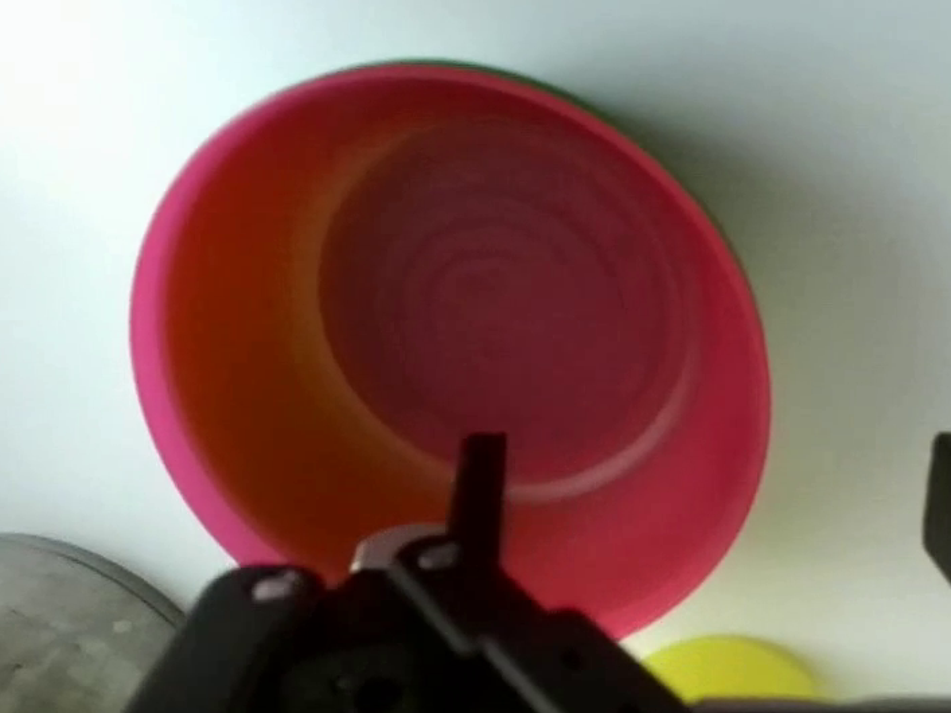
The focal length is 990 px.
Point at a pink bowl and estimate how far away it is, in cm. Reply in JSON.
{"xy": [432, 267], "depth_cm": 22.5}
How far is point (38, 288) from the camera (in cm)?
25.1
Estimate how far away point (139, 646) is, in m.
0.27
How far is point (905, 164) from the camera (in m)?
0.20
